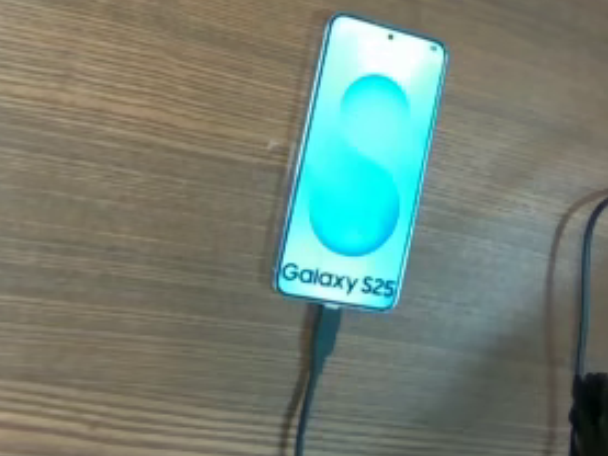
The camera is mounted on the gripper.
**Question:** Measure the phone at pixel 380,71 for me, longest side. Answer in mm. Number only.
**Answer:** 145

